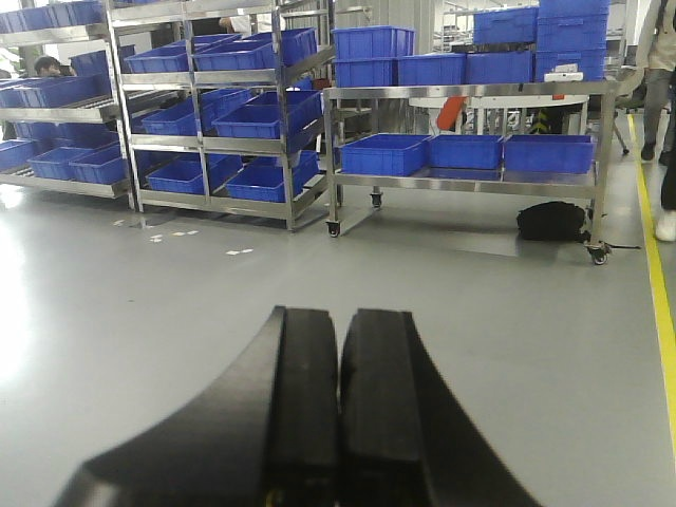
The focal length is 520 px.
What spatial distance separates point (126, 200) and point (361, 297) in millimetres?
2451

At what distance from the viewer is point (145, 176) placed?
11.696 ft

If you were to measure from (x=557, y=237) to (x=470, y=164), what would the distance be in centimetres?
60.0

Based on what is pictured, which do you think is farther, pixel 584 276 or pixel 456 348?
pixel 584 276

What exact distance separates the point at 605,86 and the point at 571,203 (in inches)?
28.09

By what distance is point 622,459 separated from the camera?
1.275 m

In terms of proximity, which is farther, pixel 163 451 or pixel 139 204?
pixel 139 204

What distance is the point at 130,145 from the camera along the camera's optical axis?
3457 millimetres

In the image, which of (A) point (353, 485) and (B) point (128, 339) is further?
(B) point (128, 339)

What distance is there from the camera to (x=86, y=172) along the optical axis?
360.0cm

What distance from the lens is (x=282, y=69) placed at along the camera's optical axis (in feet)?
9.381

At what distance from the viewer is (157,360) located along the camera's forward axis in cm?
178.4

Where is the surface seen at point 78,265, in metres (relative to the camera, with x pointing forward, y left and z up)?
(2.687, 1.264, -0.179)

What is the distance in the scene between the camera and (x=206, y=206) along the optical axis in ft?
10.841

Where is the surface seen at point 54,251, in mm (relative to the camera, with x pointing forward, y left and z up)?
(2906, 1500, -118)

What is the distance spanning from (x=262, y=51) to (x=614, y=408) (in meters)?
2.365

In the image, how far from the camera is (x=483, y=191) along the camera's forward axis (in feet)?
8.479

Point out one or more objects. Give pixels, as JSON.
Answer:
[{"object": "person", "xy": [660, 63]}]
